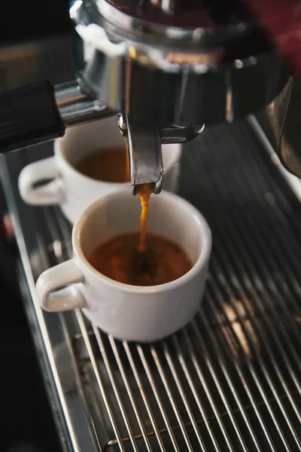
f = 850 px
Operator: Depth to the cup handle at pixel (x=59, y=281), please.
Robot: 38.0 centimetres.
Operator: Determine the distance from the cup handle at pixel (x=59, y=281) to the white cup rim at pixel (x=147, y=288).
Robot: 4.0 centimetres.
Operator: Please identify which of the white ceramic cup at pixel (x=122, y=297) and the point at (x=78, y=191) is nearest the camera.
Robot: The white ceramic cup at pixel (x=122, y=297).
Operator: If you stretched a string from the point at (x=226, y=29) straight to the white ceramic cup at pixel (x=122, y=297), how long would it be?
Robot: 12.7 centimetres.
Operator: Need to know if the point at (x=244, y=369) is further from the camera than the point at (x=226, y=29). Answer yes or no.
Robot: Yes.
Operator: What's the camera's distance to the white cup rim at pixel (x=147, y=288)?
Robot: 37.1 centimetres.
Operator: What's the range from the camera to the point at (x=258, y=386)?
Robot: 39.1 centimetres.
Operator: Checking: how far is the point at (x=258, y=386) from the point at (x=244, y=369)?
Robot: 1.1 centimetres.
